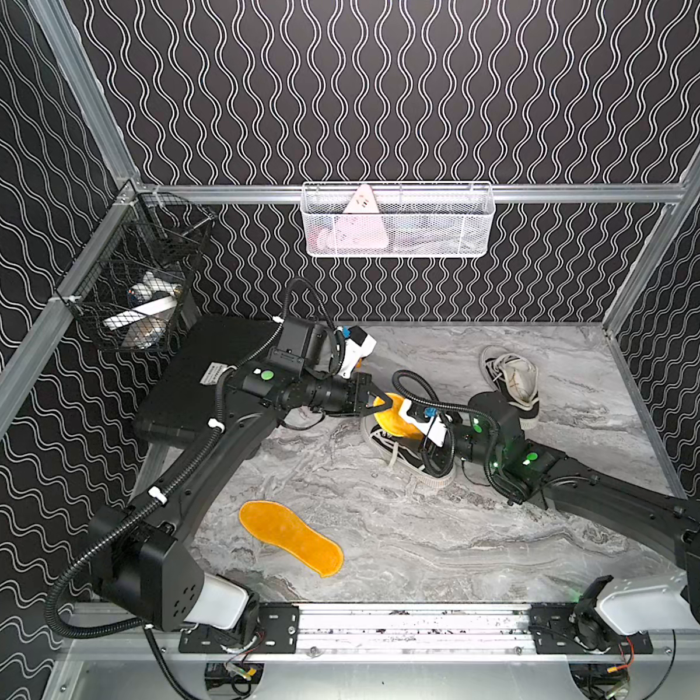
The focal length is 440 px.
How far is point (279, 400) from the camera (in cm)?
54.7
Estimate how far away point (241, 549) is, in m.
0.85
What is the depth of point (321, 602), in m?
0.79
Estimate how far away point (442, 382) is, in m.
1.10
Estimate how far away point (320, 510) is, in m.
0.90
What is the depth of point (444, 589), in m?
0.81
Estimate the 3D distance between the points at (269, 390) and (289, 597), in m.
0.47
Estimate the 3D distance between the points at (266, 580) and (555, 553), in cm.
55.4
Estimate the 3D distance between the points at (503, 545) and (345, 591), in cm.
31.6
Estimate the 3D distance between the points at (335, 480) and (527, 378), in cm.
51.7
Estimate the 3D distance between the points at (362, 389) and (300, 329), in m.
0.13
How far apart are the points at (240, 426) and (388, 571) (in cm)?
48.2
